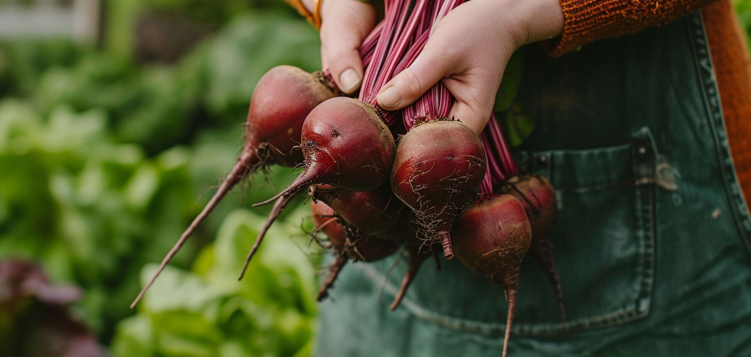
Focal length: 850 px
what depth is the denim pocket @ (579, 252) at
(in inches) Approximately 23.2in.
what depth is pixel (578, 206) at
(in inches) Approximately 23.0in.
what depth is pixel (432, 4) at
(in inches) Approximately 21.2in.
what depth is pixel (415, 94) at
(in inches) Approximately 19.4in.
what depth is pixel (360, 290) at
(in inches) Approximately 27.2in.
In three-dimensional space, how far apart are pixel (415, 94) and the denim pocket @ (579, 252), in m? Close to 0.182m.
